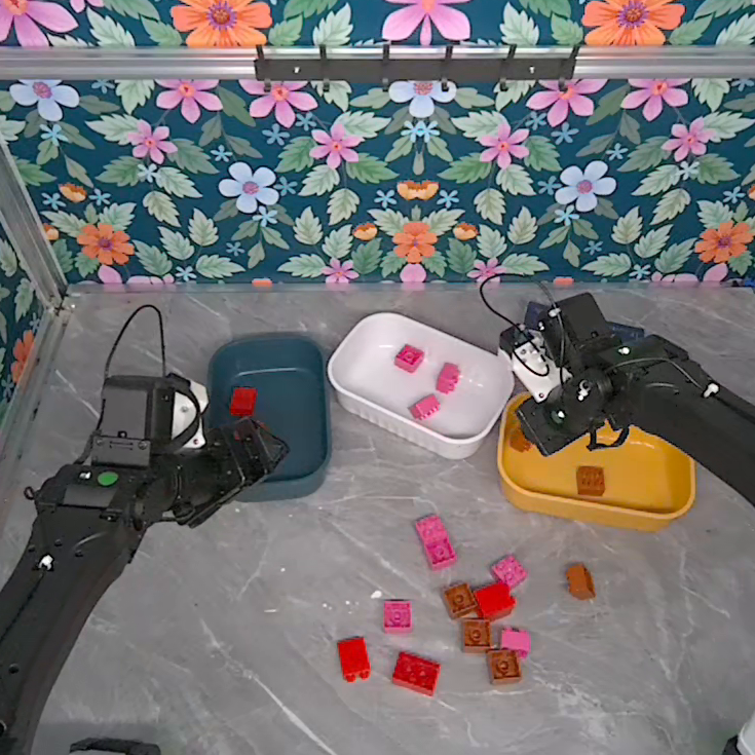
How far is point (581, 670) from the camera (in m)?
0.853
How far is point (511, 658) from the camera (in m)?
0.845
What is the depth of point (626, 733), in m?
0.810
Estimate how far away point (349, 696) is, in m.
0.836
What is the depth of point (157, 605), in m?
0.903
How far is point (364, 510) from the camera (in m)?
0.984
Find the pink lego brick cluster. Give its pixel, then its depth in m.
(398, 614), 0.867 m
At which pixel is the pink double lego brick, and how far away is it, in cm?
(439, 546), 92.5 cm
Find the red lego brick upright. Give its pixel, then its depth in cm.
(353, 653), 85.4 cm
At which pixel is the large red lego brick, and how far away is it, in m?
(412, 673), 0.839 m
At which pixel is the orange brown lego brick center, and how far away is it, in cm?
(460, 600), 88.7 cm
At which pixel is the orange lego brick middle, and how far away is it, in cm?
(475, 636), 85.7 cm
